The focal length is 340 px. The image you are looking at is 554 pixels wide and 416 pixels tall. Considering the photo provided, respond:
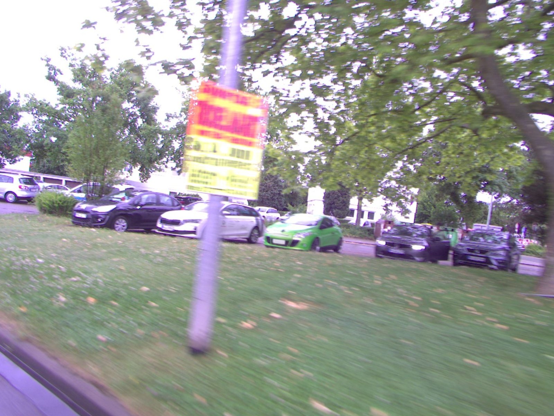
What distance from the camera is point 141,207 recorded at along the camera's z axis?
12.0 meters

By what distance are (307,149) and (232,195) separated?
296 inches

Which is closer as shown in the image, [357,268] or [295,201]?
[357,268]

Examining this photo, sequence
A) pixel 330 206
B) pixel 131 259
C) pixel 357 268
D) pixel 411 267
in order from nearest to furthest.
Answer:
pixel 131 259, pixel 357 268, pixel 411 267, pixel 330 206

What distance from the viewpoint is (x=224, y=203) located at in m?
2.92

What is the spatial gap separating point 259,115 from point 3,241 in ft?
21.5

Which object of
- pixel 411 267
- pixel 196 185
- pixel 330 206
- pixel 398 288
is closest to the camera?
pixel 196 185

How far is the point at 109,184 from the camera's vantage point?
14.3 meters

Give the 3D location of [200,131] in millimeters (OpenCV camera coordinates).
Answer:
(-604, -583, 2781)

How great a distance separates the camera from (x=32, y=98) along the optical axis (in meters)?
24.6

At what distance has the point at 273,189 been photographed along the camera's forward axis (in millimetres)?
48668

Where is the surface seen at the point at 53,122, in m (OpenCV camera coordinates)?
(-16.29, -6.00, 26.41)

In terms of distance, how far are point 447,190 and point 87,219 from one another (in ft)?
86.5

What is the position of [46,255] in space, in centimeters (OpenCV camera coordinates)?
(-382, 77, 596)

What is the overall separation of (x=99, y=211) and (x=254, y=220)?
5.13 m

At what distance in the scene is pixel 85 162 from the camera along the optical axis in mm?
13568

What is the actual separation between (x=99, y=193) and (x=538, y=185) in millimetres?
17275

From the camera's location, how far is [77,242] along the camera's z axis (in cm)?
748

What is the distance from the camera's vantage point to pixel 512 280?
23.9 ft

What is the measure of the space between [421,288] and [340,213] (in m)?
37.9

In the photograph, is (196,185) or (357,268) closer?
(196,185)

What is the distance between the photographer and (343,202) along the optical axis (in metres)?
43.0
